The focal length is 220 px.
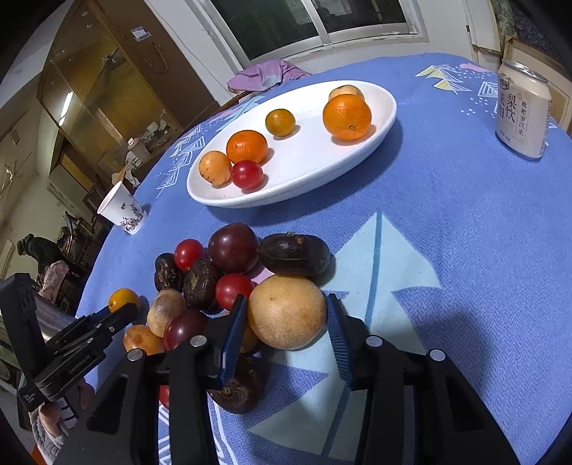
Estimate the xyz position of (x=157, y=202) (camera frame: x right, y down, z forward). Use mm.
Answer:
(-240, -76, 352)

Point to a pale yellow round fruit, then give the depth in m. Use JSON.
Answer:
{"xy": [287, 311], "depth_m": 0.108}

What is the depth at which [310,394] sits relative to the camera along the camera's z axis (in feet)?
0.336

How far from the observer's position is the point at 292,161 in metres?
0.218

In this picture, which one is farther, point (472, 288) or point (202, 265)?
point (202, 265)

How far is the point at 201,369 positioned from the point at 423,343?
0.106m

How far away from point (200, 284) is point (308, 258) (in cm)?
8.4

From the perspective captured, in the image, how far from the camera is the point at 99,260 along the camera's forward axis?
1.139 ft

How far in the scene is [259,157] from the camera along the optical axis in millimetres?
224

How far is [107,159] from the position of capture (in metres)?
1.297

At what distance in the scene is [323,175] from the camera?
0.476 feet

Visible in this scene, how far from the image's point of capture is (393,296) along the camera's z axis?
11.4 centimetres

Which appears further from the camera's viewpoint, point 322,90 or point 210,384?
point 322,90

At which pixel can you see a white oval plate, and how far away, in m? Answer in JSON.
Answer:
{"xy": [386, 104], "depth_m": 0.175}

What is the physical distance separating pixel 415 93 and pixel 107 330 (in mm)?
460

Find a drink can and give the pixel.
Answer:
(524, 109)

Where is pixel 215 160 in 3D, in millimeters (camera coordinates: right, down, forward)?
(-78, -91, 218)

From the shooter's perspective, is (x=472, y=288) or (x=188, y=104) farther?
(x=188, y=104)

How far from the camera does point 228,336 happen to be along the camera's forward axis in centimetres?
8.2

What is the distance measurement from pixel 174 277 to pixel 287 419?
149mm
